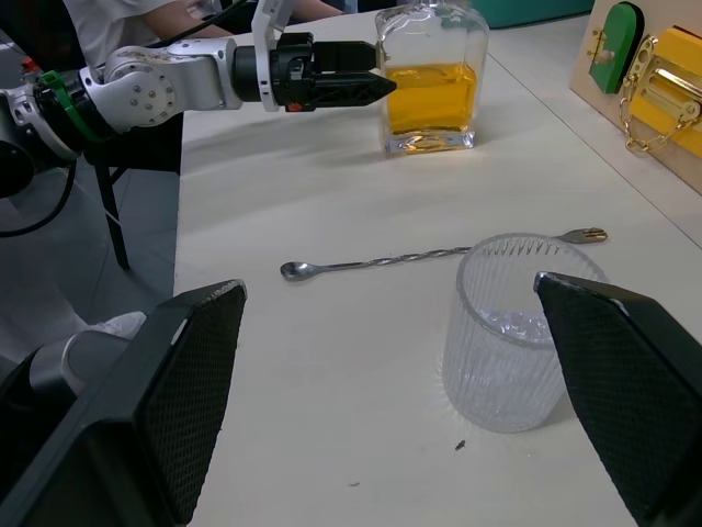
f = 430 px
Give your best guess for how wide the little yellow liquid located at column 430, row 104 is. (in centimeters) -> 8.0 cm
What's the distance to the little yellow liquid located at column 430, row 104 from the camera position (centimeters)? -> 39.0 cm
